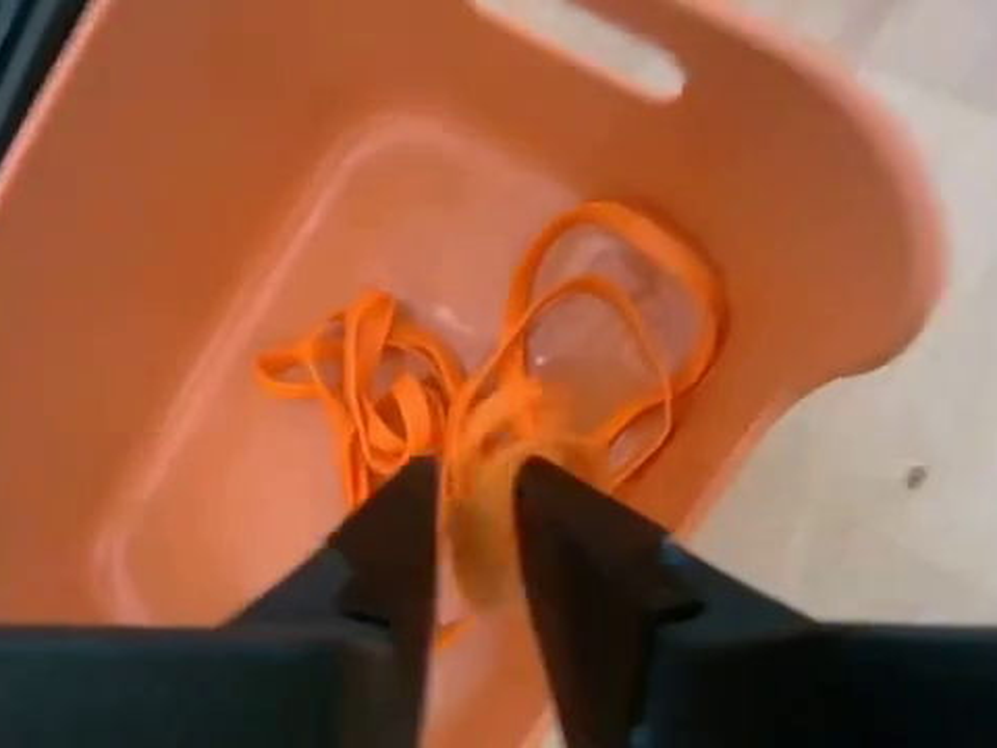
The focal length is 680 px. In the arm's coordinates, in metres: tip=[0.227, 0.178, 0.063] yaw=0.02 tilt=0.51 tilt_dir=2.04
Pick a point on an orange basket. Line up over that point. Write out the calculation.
Orange basket: at (281, 154)
Spot straight below the gripper: (516, 479)
Gap right in the image ≈ -0.058 m
Gap up in the image ≈ 0.086 m
Image right, in the arm's axes = (cos(yaw), sin(yaw)) = (cos(0.02), sin(0.02)) = (1.000, 0.020)
Image up, in the arm's axes = (-sin(yaw), cos(yaw)) = (-0.020, 1.000)
Move = gap right × image right + gap up × image up = -0.058 × (1.000, 0.020) + 0.086 × (-0.020, 1.000) = (-0.060, 0.085) m
Target = tip + move = (0.227, 0.178) + (-0.060, 0.085) = (0.167, 0.263) m
Distance to move = √((-0.060)² + 0.085²) = 0.104 m
Lined up already (within 0.02 m)? 0.104 ≥ 0.02, so no
